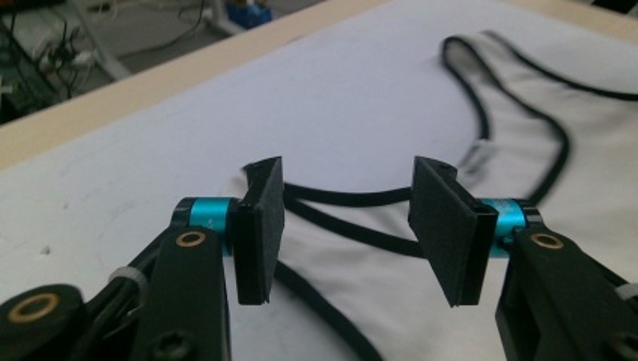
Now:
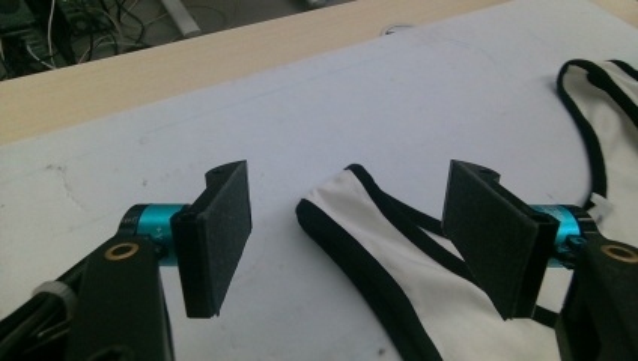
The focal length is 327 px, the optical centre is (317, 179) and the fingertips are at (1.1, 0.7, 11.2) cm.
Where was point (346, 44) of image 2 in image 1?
[257, 56]
